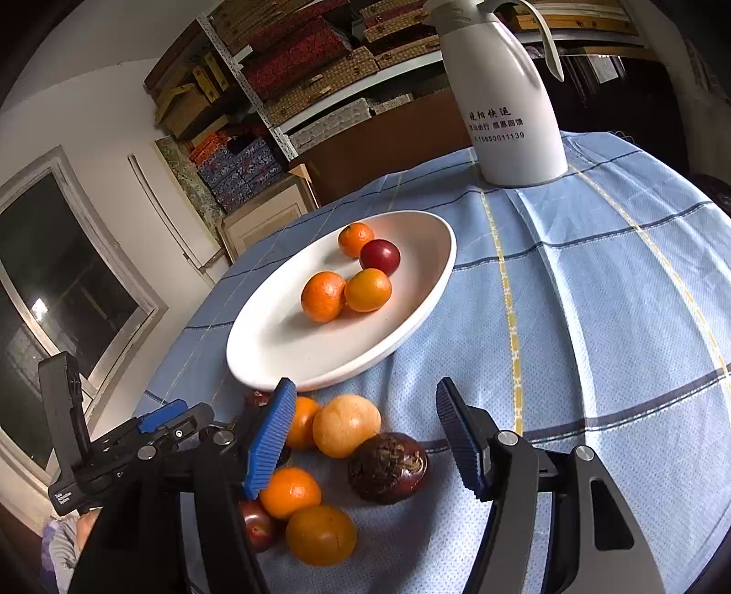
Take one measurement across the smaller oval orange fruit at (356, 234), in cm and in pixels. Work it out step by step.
Actual size ≈ 4.3 cm
Edge pixels: (343, 252), (365, 225)
Size in the image = √((365 - 343)² + (252 - 225)²) = 35 px
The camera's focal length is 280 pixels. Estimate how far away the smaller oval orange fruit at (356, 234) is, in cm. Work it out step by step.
Depth = focal length · actual size / size in the image = 280 · 4.3 / 35 = 34.4 cm
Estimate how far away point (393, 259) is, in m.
0.269
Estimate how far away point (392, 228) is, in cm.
33.3
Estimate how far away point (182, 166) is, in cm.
121.8
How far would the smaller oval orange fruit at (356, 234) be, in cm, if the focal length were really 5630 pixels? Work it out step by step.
Depth = focal length · actual size / size in the image = 5630 · 4.3 / 35 = 691.7 cm
